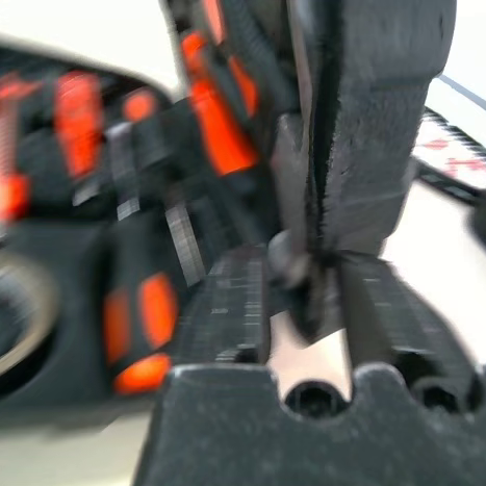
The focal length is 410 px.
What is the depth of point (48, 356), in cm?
12.7
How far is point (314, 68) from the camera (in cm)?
8.9
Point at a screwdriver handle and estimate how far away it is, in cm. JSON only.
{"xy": [142, 301], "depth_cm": 15.6}
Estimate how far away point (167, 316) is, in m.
0.154
